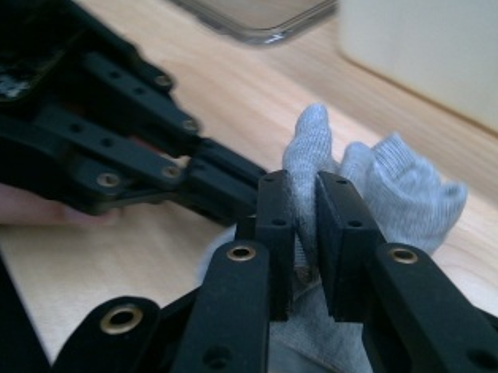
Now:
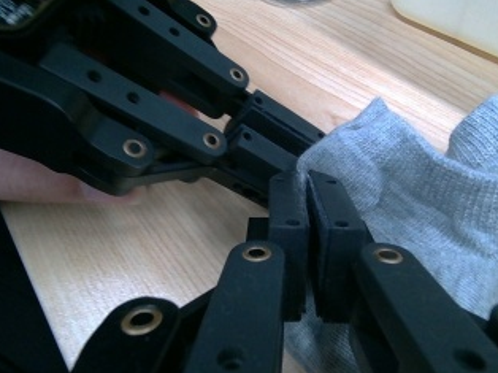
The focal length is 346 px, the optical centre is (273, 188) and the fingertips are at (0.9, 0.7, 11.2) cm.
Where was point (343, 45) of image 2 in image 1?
[296, 84]
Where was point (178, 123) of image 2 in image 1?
[143, 159]
